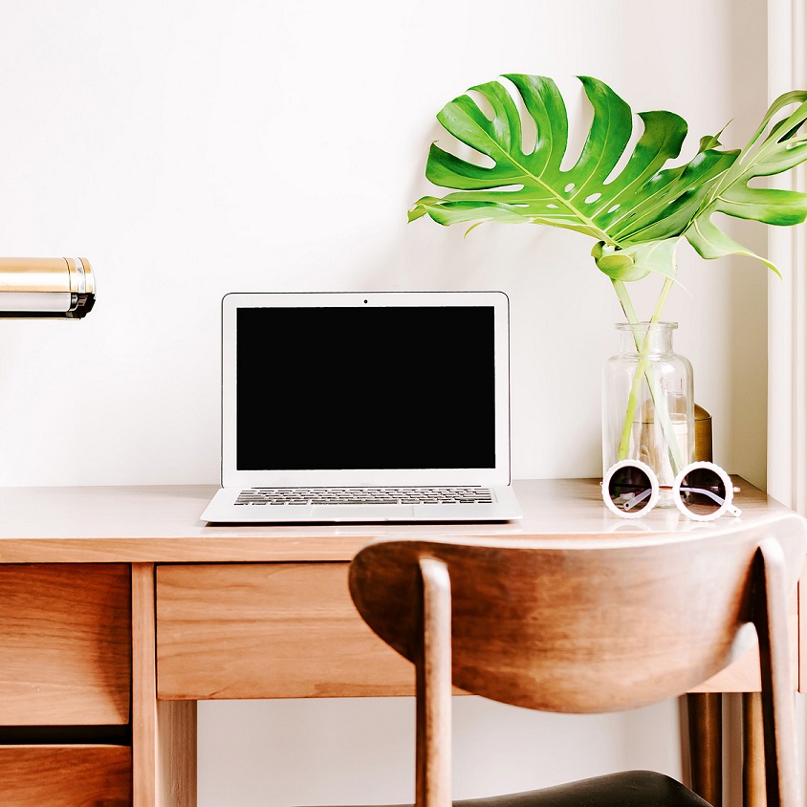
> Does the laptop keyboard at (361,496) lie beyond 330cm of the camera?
Nope
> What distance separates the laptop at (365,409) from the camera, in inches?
About 57.2in
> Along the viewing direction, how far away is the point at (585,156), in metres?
About 1.507m
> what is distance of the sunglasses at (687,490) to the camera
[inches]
About 53.2in
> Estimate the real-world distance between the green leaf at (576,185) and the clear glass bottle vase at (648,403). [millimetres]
About 276mm
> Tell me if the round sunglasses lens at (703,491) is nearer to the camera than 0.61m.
Nope
